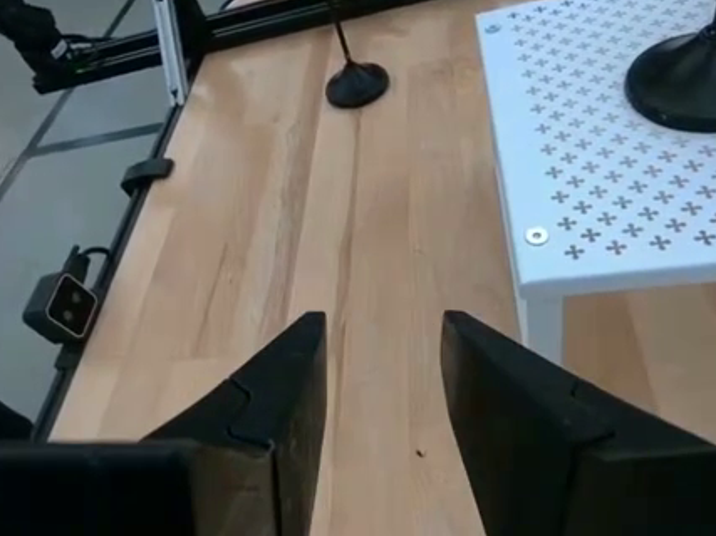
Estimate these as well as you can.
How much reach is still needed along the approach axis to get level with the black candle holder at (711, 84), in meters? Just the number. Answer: 0.158
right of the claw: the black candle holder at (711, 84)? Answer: Yes.
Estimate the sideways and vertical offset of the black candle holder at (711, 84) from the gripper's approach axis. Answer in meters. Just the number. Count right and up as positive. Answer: [0.162, 0.035]
